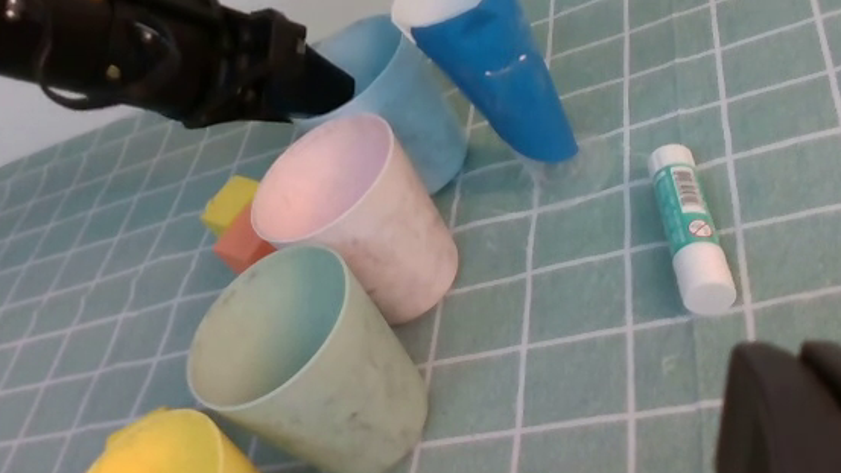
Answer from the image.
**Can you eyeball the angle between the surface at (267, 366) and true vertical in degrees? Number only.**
8

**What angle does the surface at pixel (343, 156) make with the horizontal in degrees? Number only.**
55

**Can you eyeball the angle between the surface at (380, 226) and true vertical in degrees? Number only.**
7

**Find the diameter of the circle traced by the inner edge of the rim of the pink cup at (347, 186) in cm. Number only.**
7

